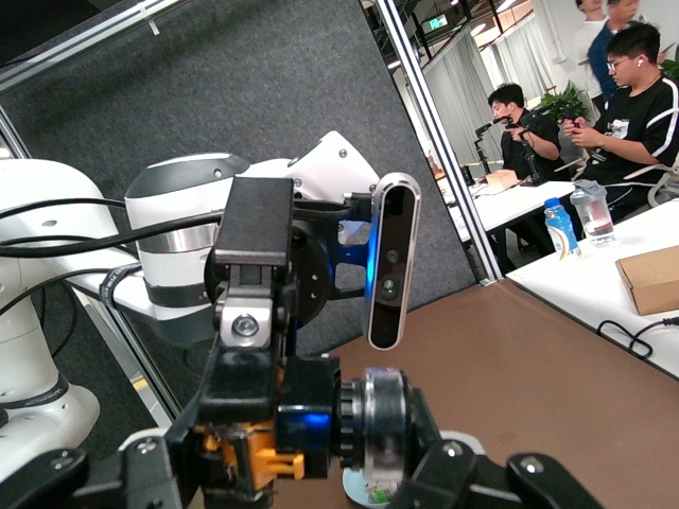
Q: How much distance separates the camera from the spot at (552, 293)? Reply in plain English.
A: Looks like 109.9cm.
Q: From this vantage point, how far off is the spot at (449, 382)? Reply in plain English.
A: The depth is 93.6cm.
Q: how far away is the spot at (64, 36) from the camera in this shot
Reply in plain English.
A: Maybe 115.5cm.
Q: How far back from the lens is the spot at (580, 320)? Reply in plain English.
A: It's about 93.2cm away.
